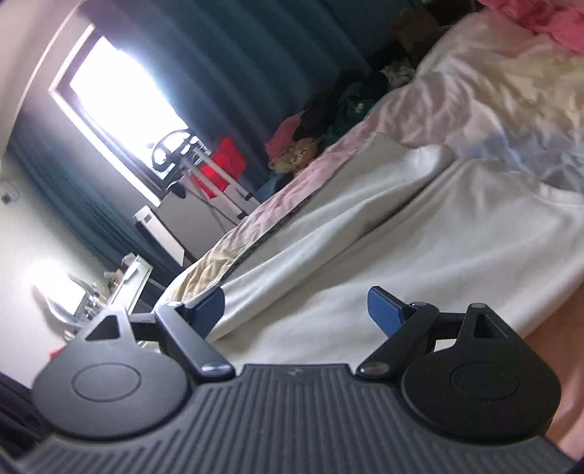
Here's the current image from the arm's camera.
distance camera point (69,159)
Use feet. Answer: 5.0 ft
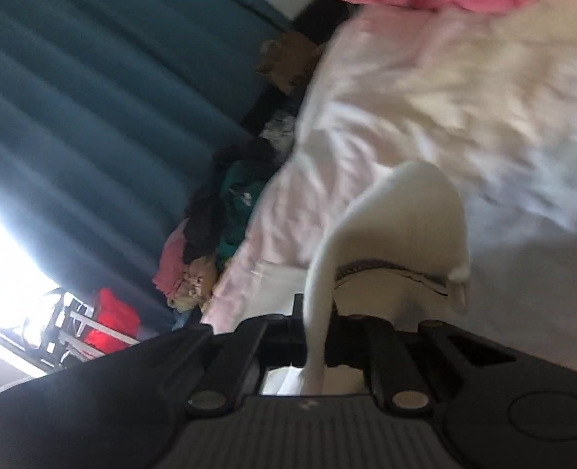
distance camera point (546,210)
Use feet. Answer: 0.8 ft
